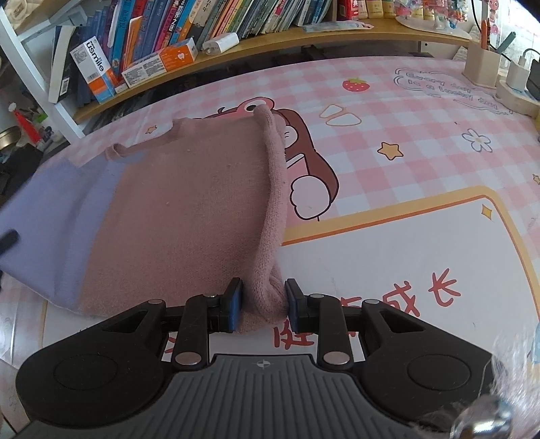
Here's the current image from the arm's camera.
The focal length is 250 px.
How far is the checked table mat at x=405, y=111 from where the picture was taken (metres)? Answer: approximately 0.244 metres
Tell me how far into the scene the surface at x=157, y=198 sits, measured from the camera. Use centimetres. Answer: approximately 21.5 centimetres
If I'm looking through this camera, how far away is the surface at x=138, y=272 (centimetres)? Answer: approximately 18.1 centimetres
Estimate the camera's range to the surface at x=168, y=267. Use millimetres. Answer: approximately 177 millimetres
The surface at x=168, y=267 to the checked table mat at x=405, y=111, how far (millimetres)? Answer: approximately 300 millimetres
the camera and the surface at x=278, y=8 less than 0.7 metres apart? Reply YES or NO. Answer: YES
